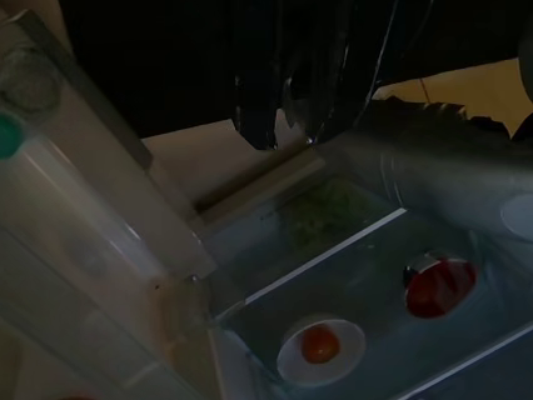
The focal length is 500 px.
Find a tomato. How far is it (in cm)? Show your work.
Pixel: (319, 345)
Opposite edges: (300, 345), (339, 345)
Span in the image = 339 - 300 = 39 px
True span: about 6.2 cm
Depth = focal length * true span / span in the image = 500 * 6.2 / 39 = 79.5 cm
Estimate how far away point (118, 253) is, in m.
0.64
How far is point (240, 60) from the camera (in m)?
0.08
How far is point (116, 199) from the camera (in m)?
0.63
